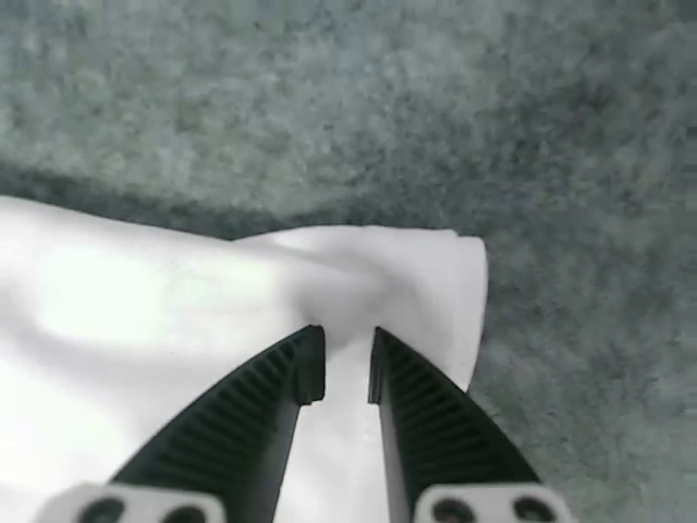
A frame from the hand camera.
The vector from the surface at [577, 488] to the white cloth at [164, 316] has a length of 12.7 cm.
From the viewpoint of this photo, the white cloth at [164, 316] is 11.7 cm away.
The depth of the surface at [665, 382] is 13.2 cm.
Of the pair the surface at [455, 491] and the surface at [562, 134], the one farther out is the surface at [562, 134].
